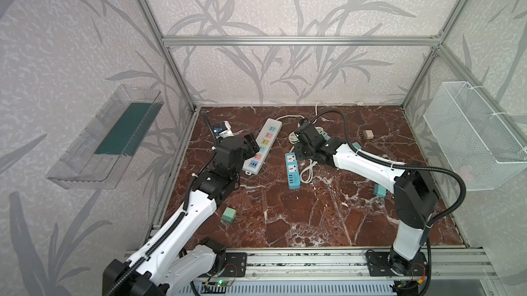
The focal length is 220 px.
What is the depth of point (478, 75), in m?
0.811
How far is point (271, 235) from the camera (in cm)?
82.3
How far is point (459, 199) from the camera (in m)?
0.484
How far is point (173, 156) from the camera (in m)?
1.097
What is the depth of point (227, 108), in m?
1.256
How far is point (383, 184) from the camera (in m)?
0.531
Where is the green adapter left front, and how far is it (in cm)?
(229, 215), 84.7 cm
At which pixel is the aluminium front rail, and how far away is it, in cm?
(239, 265), 74.9 cm
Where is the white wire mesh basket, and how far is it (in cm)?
(490, 155), 61.7 cm
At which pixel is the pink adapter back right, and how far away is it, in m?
(368, 134), 1.097 m
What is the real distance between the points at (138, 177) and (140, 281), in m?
0.582
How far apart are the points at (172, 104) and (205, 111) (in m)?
0.170
